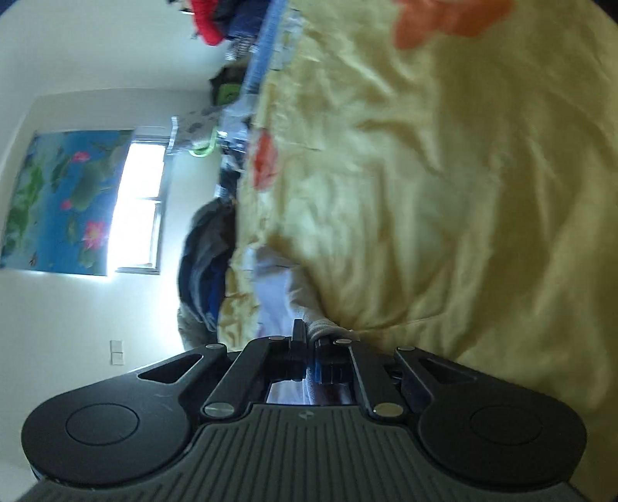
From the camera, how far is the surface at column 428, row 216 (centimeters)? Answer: 9.8 centimeters
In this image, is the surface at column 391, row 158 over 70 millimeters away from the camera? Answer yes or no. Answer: Yes
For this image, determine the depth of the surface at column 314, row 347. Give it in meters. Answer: 0.099 meters
